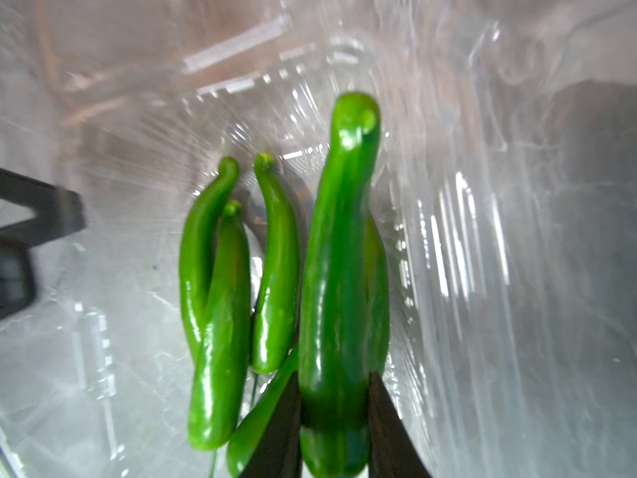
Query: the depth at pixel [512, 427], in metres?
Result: approx. 0.12 metres
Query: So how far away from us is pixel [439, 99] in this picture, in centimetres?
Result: approx. 12 centimetres
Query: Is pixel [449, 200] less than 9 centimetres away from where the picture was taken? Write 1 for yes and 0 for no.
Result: 0
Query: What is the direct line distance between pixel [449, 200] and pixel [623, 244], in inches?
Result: approx. 3 inches
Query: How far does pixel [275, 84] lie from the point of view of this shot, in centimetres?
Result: approx. 14 centimetres
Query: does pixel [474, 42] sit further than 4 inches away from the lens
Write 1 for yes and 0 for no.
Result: 1
